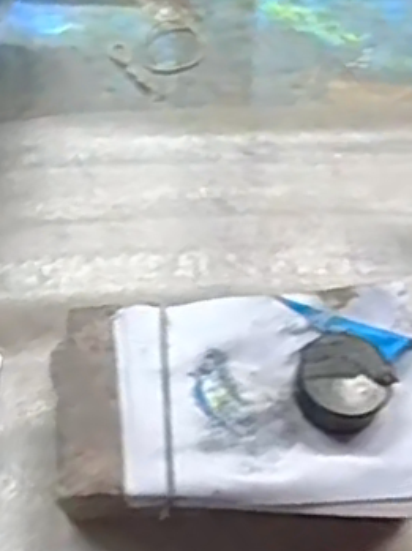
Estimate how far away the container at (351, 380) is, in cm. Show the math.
Endpoints: (345, 334), (345, 440)
Physical span: about 4.6 cm
Apparent span = 440 - 334 = 106 px
Focal length: about 930 px
Distance = focal length * physical span / apparent span = 930 * 4.6 / 106 = 40.4 cm
